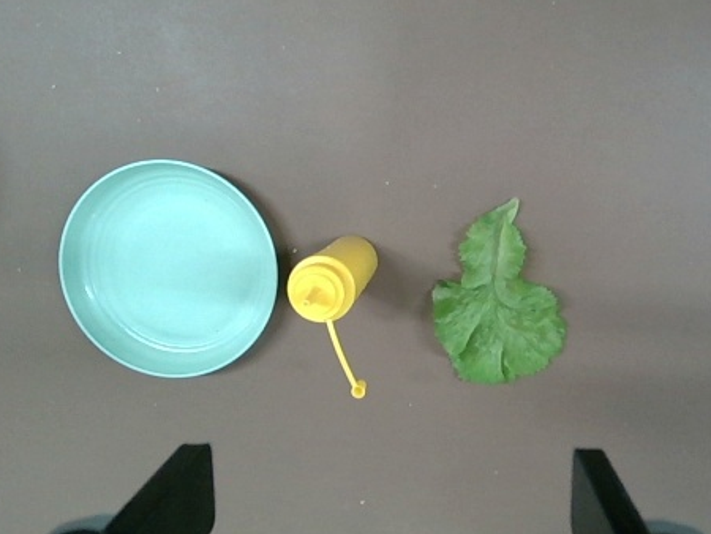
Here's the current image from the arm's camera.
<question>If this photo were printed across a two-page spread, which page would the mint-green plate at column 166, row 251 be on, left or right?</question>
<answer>left</answer>
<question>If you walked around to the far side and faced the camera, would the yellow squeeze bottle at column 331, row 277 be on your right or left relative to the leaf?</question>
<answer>right</answer>
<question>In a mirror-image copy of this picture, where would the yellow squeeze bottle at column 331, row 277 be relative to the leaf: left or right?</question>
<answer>right</answer>
